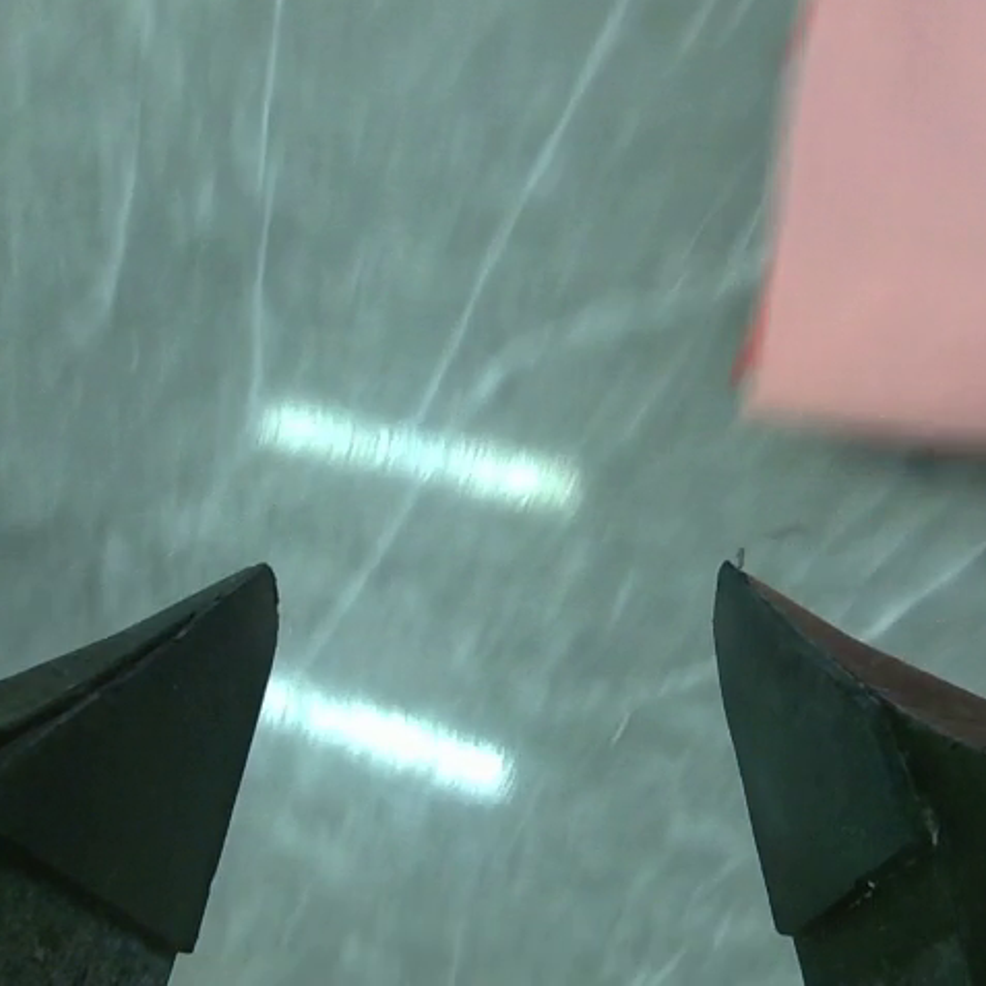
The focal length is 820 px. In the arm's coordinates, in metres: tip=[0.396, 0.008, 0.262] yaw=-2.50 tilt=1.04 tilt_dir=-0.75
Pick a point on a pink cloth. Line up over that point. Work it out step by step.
Pink cloth: pixel (966, 292)
Going straight down, the gripper lands at: (666, 593)
Error right in the image ≈ 0.118 m
Error up in the image ≈ 0.105 m
Image right, in the arm's axes = (cos(yaw), sin(yaw)) = (cos(-2.50), sin(-2.50)) = (-0.801, -0.598)
Image up, in the arm's axes = (-sin(yaw), cos(yaw)) = (0.598, -0.801)
Move = error right × image right + error up × image up = 0.118 × (-0.801, -0.598) + 0.105 × (0.598, -0.801) = (-0.032, -0.155) m
New position = tip + move = (0.396, 0.008) + (-0.032, -0.155) = (0.364, -0.147) m
Length of the move = √((-0.032)² + (-0.155)²) = 0.158 m
Lined up before the move (within 0.02 m)? 0.158 ≥ 0.02, so no
